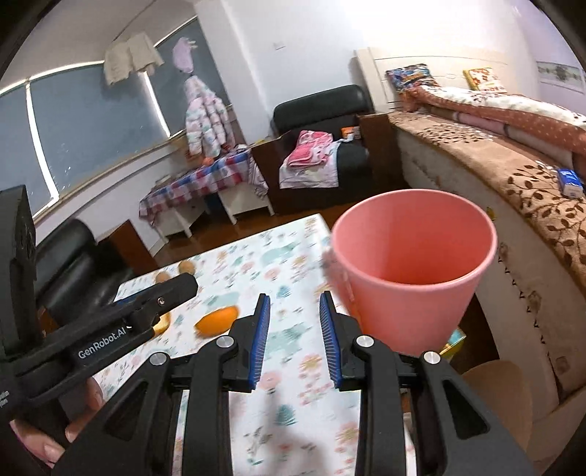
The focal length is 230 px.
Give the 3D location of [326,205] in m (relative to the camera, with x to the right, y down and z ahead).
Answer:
(0.215, -0.240, 1.503)

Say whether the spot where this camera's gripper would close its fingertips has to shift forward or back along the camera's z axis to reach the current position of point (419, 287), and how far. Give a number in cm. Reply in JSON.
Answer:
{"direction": "forward", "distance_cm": 4.8}

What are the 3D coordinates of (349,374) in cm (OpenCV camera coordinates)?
(1.9, 4.5, 6.5)

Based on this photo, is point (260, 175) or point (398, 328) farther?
point (260, 175)

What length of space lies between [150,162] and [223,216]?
1044 millimetres

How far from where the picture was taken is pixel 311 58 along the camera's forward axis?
1.503 meters

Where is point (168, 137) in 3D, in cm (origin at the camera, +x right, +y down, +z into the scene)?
(-151.3, -125.0, 219.8)

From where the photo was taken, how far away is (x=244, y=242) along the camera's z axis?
42.2cm

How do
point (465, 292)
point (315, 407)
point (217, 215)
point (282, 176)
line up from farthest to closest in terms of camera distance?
point (217, 215)
point (282, 176)
point (465, 292)
point (315, 407)

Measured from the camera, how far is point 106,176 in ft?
4.584

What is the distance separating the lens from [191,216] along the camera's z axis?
2.032m

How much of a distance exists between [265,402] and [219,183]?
160.5 cm

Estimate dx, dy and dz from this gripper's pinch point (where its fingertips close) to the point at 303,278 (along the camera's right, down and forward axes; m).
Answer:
(0.011, 0.014, 0.171)

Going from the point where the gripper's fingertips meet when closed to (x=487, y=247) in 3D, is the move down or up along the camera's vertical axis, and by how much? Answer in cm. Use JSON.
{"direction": "up", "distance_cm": 2.9}

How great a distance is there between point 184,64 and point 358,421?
2.284 m

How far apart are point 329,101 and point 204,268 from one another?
171.1 centimetres

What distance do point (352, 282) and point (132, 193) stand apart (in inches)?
88.92

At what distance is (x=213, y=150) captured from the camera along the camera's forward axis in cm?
165.1

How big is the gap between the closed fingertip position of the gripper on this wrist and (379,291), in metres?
0.109

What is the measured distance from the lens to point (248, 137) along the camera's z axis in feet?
6.380

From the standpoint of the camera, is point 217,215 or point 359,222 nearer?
point 359,222

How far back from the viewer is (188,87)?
1402mm

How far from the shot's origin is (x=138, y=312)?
0.081 meters

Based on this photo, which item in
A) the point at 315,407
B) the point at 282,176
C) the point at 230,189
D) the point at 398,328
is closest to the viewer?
the point at 315,407

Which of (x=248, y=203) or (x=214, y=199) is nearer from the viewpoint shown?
(x=248, y=203)

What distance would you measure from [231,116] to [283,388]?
2.239m

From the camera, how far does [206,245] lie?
1.715 metres
